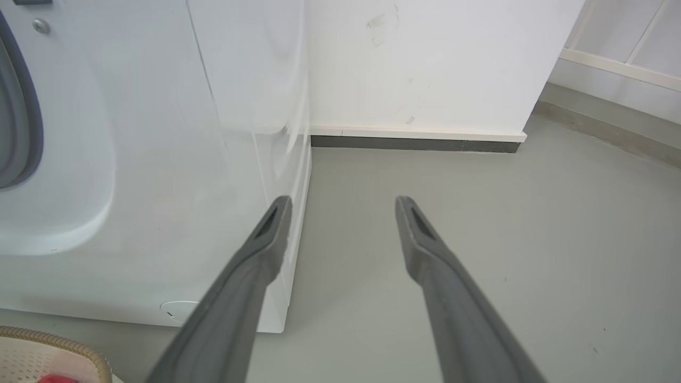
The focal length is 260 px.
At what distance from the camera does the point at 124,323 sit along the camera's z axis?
43.4 cm

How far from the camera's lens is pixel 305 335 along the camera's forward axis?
441mm

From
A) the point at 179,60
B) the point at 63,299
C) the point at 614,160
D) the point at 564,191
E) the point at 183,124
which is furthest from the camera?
the point at 614,160

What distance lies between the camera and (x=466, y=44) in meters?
0.662

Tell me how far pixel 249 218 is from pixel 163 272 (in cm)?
15.2

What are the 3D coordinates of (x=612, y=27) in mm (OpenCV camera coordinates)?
(1050, -617, 932)

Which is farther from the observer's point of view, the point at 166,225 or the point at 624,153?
the point at 624,153

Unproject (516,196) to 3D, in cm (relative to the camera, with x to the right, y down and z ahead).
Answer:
(48.7, 2.2, 70.8)

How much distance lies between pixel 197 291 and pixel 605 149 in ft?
4.216

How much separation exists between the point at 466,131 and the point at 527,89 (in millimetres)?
192

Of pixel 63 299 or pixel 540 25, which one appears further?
pixel 540 25

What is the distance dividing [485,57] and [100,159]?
2.676 feet

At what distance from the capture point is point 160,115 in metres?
0.162

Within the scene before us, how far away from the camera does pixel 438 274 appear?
7.6cm

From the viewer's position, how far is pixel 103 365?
271mm

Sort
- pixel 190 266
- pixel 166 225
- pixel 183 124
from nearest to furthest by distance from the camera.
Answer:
pixel 183 124 < pixel 166 225 < pixel 190 266

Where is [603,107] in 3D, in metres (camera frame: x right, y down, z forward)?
(1.076, -0.328, 1.012)

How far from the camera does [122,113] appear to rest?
0.160 metres

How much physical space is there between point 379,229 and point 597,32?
1.219m

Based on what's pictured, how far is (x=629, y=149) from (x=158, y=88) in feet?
4.480

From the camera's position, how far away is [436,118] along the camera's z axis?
795 millimetres

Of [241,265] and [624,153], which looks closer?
[241,265]

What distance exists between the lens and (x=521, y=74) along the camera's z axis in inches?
27.66
